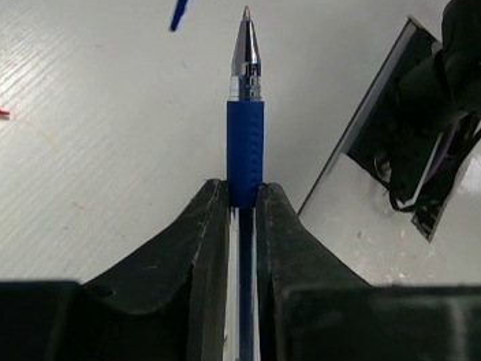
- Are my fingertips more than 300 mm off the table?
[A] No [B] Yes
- [A]
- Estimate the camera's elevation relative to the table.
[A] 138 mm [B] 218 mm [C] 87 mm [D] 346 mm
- [D]
